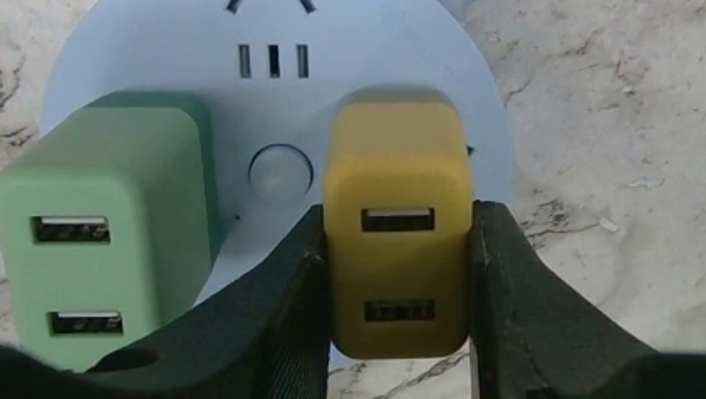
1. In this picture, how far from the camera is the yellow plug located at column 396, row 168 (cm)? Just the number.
12.3
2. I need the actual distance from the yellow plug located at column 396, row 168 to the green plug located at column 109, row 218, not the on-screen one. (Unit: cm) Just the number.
4.7
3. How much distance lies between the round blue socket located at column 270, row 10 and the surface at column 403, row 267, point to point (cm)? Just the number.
6.4
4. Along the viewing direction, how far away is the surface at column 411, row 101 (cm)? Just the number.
15.5
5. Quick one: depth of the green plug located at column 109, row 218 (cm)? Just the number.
12.4
